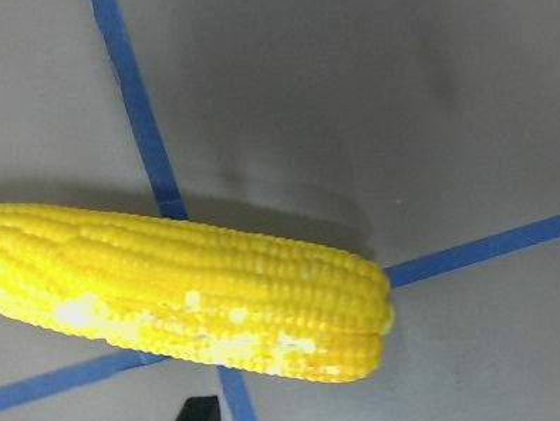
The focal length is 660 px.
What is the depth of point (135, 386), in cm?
28.5
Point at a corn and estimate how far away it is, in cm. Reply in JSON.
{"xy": [196, 292], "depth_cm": 23.3}
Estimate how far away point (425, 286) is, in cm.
29.4
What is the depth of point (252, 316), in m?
0.24
